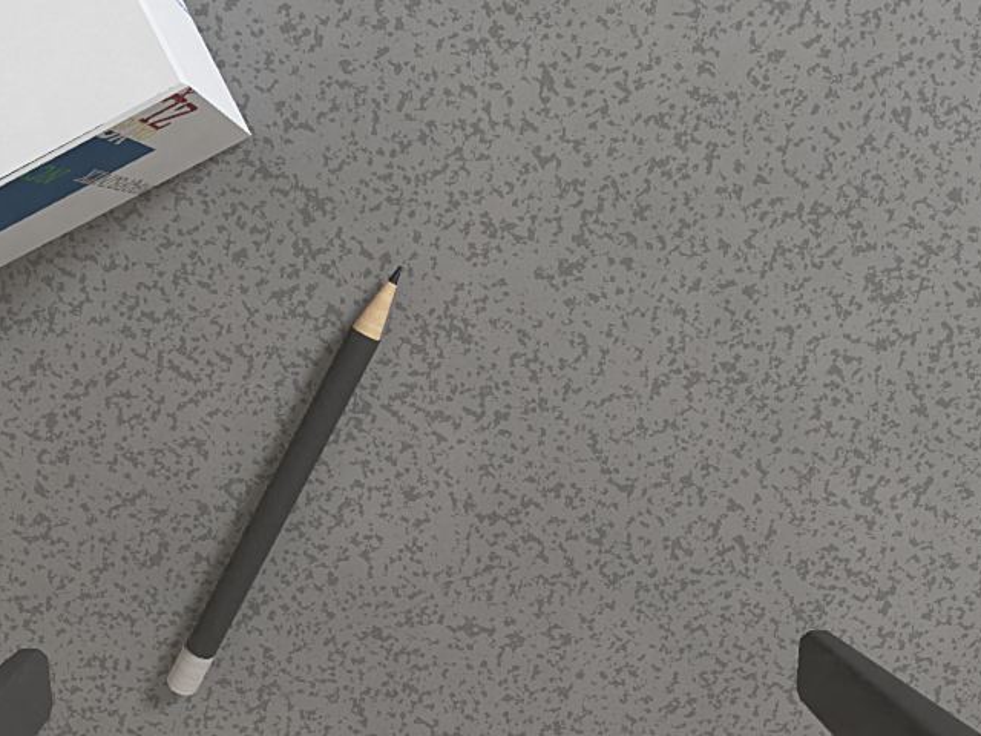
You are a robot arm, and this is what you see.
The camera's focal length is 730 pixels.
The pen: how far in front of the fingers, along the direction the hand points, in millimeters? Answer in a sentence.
Depth-wise, along the approach, the pen lies in front of the fingers by 70 millimeters.

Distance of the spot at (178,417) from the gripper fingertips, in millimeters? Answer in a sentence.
The spot at (178,417) lies roughly 98 millimeters from the fingertips.

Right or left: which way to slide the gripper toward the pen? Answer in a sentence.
Aligning the TCP with the pen requires a shift to the left.

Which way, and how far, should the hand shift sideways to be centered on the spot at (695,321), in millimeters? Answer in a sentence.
The horizontal offset in the image from the tool tip to the spot at (695,321) is 68 millimeters to the right.

